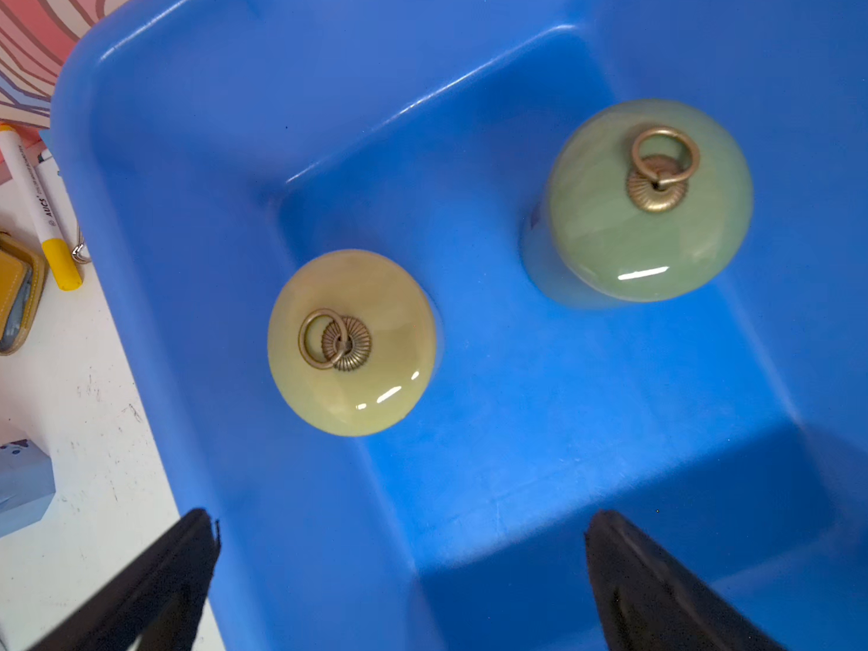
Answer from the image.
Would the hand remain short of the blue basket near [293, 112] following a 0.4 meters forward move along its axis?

No.

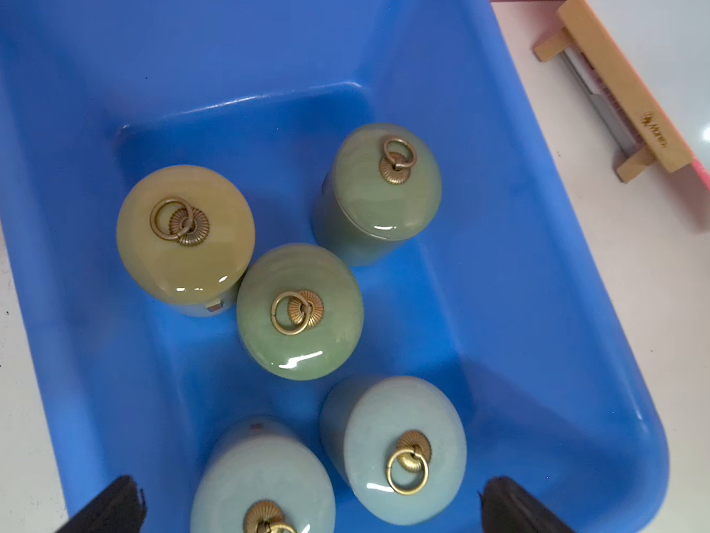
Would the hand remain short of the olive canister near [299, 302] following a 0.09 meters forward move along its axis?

Yes.

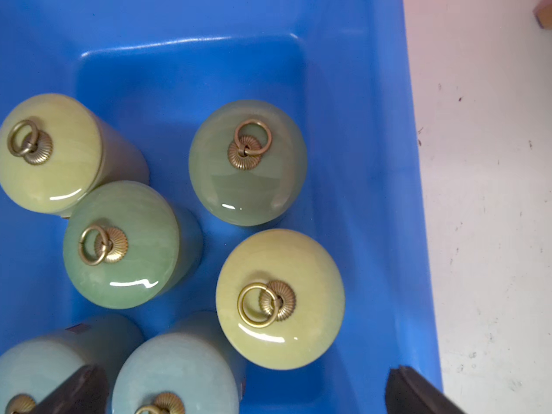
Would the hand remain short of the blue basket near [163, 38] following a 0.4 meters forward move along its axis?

No.

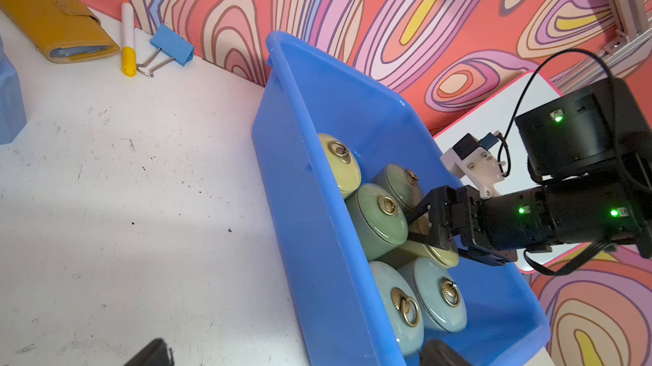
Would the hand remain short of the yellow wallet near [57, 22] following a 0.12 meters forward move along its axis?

Yes.

